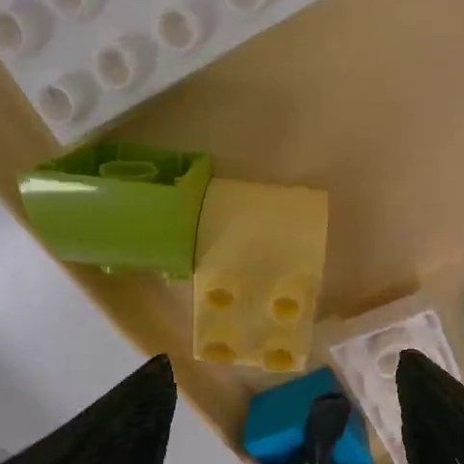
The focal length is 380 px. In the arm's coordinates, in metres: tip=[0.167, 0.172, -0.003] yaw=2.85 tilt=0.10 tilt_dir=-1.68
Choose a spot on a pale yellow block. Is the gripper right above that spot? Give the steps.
Pale yellow block: at (260, 276)
Going straight down, the gripper lands at: (288, 348)
Error right in the picture ≈ -0.007 m
Error up in the picture ≈ 0.023 m
Picture right, in the arm's axes = (cos(yaw), sin(yaw)) = (cos(2.85), sin(2.85)) = (-0.958, 0.287)
Picture up, in the arm's axes = (-sin(yaw), cos(yaw)) = (-0.287, -0.958)
Move = error right · picture right + error up · picture up = -0.007 · (-0.958, 0.287) + 0.023 · (-0.287, -0.958) = (0.000, -0.024) m
Target = tip + move = (0.167, 0.172) + (0.000, -0.024) = (0.167, 0.148) m
Distance to move = √(0.000² + (-0.024)²) = 0.024 m
Lined up (within 0.02 m)? 0.024 ≥ 0.02, so no
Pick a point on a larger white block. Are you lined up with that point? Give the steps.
Larger white block: at (132, 48)
Going straight down, the gripper lands at: (288, 348)
Error right in the picture ≈ -0.035 m
Error up in the picture ≈ 0.076 m
Picture right, in the arm's axes = (cos(yaw), sin(yaw)) = (cos(2.85), sin(2.85)) = (-0.958, 0.287)
Picture up, in the arm's axes = (-sin(yaw), cos(yaw)) = (-0.287, -0.958)
Move = error right · picture right + error up · picture up = -0.035 · (-0.958, 0.287) + 0.076 · (-0.287, -0.958) = (0.012, -0.083) m
Target = tip + move = (0.167, 0.172) + (0.012, -0.083) = (0.179, 0.089) m
Distance to move = √(0.012² + (-0.083)²) = 0.084 m
Lined up (within 0.02 m)? 0.084 ≥ 0.02, so no
